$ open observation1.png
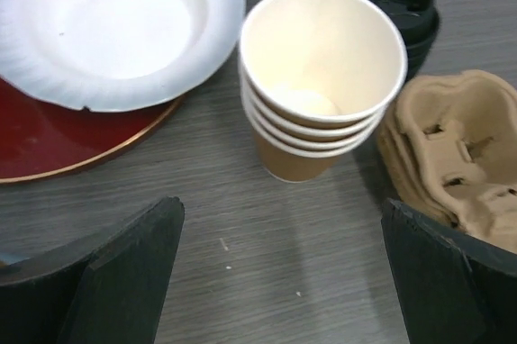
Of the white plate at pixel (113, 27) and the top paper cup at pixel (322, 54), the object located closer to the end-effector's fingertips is the top paper cup.
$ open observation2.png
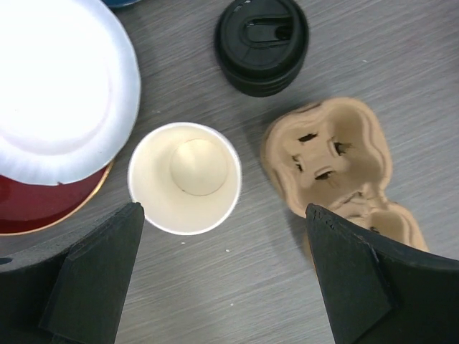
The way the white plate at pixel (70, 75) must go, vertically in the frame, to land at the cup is down.
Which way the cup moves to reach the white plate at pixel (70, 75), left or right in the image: left.
